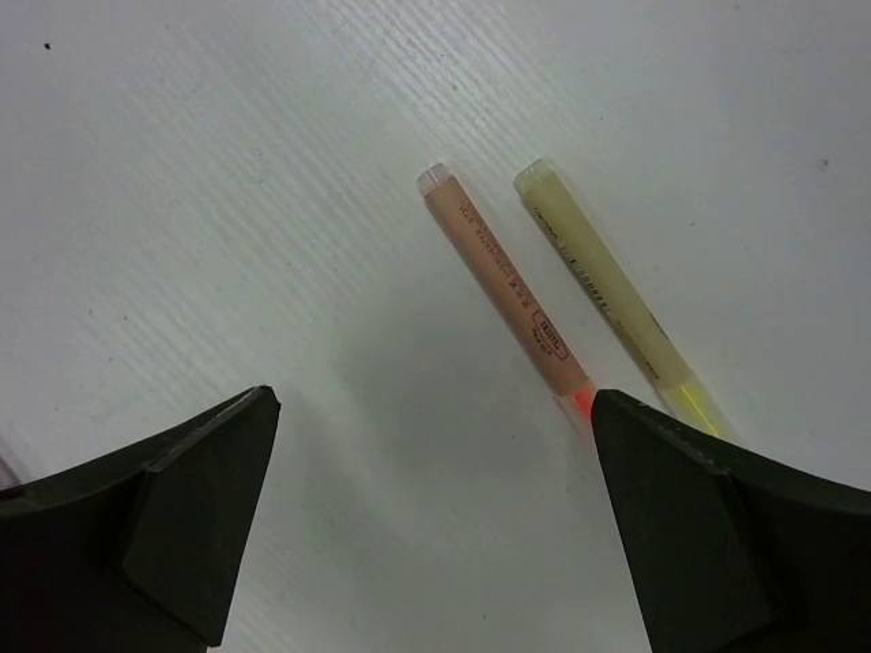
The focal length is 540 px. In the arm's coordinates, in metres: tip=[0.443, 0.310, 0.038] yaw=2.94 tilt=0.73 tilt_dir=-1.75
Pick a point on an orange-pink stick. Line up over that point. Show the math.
Orange-pink stick: pixel (505, 293)
Spot straight below the gripper: (434, 377)
Offset right in the picture ≈ 0.023 m
Offset up in the picture ≈ 0.028 m
Picture right, in the arm's axes = (cos(yaw), sin(yaw)) = (cos(2.94), sin(2.94)) = (-0.980, 0.200)
Picture up, in the arm's axes = (-sin(yaw), cos(yaw)) = (-0.200, -0.980)
Move = offset right × picture right + offset up × picture up = 0.023 × (-0.980, 0.200) + 0.028 × (-0.200, -0.980) = (-0.028, -0.023) m
Target = tip + move = (0.443, 0.310) + (-0.028, -0.023) = (0.415, 0.287) m
Length of the move = √((-0.028)² + (-0.023)²) = 0.036 m
Already lined up (within 0.02 m)? 0.036 ≥ 0.02, so no
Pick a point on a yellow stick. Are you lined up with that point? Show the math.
Yellow stick: pixel (607, 306)
Spot straight below the gripper: (434, 377)
Offset right in the picture ≈ 0.054 m
Offset up in the picture ≈ 0.023 m
Picture right, in the arm's axes = (cos(yaw), sin(yaw)) = (cos(2.94), sin(2.94)) = (-0.980, 0.200)
Picture up, in the arm's axes = (-sin(yaw), cos(yaw)) = (-0.200, -0.980)
Move = offset right × picture right + offset up × picture up = 0.054 × (-0.980, 0.200) + 0.023 × (-0.200, -0.980) = (-0.058, -0.012) m
Target = tip + move = (0.443, 0.310) + (-0.058, -0.012) = (0.385, 0.298) m
Length of the move = √((-0.058)² + (-0.012)²) = 0.059 m
Lined up (within 0.02 m)? 0.059 ≥ 0.02, so no
